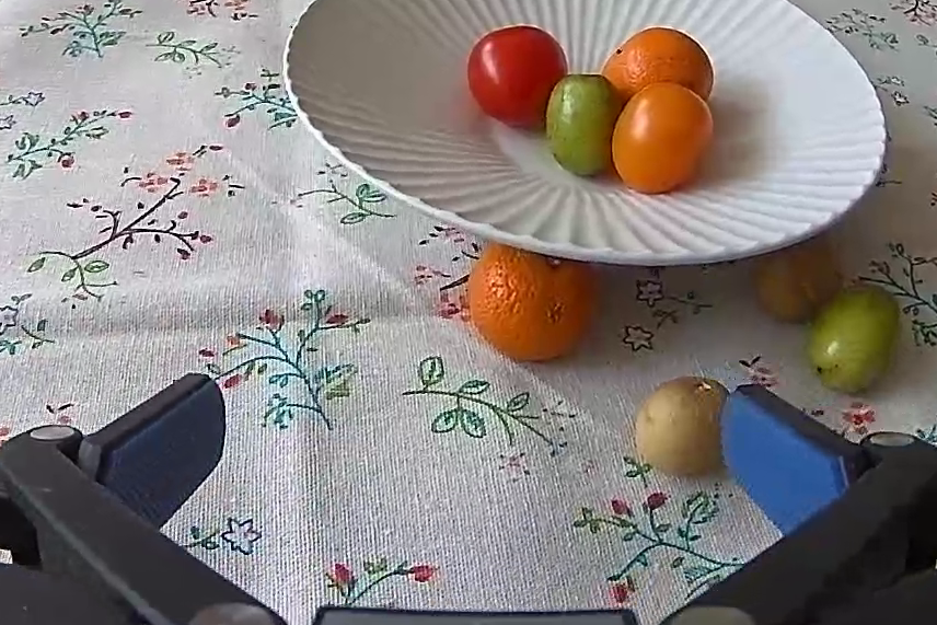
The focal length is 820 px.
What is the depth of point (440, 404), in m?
0.21
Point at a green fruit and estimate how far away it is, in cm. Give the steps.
Pixel: (581, 106)
Endpoints: (570, 171), (592, 74)
Span in pixels = sqrt((592 - 570)^2 + (171 - 74)^2) = 99 px
Physical span: about 3.4 cm
Distance from the camera = focal length * physical span / span in pixels = 820 * 3.4 / 99 = 28.2 cm
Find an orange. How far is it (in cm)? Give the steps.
Pixel: (532, 303)
Endpoints: (467, 293), (590, 320)
Span in pixels = sqrt((590 - 467)^2 + (320 - 293)^2) = 126 px
Physical span: about 3.4 cm
Distance from the camera = focal length * physical span / span in pixels = 820 * 3.4 / 126 = 22.1 cm
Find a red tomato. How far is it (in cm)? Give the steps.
Pixel: (513, 66)
Endpoints: (494, 117), (534, 26)
Span in pixels = sqrt((534 - 494)^2 + (117 - 26)^2) = 99 px
Physical span: about 3.7 cm
Distance from the camera = focal length * physical span / span in pixels = 820 * 3.7 / 99 = 30.6 cm
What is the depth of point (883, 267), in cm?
25.9
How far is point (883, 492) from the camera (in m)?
0.08
